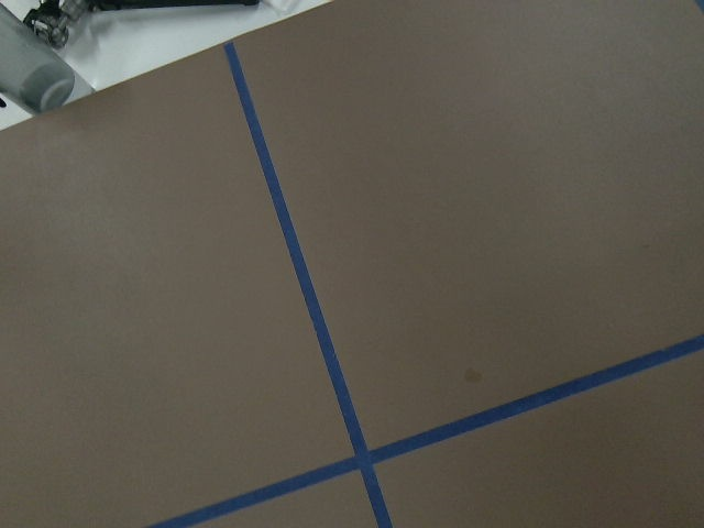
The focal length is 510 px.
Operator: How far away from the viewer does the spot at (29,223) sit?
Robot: 467 millimeters
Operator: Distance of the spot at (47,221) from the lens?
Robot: 465 millimeters
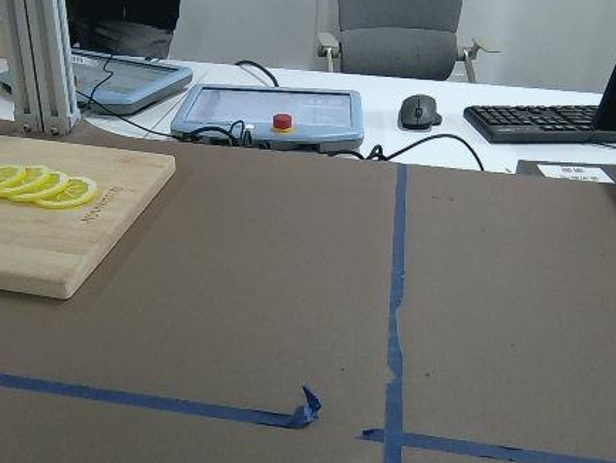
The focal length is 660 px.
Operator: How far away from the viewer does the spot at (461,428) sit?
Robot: 391 millimeters
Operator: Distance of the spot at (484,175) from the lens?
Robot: 708 millimeters
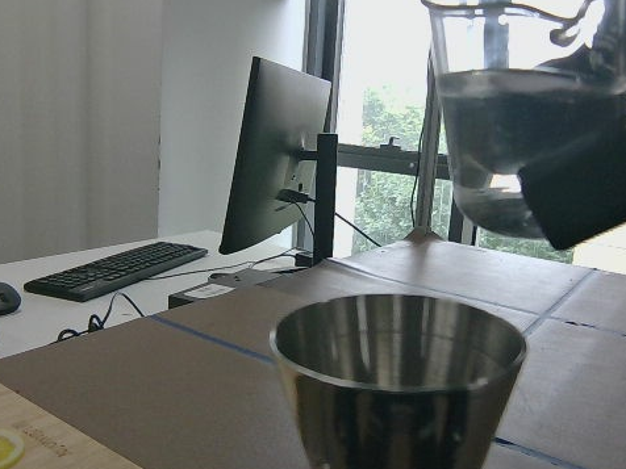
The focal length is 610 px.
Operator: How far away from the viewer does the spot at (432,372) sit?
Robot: 136 millimeters
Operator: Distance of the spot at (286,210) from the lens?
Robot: 1227 millimeters
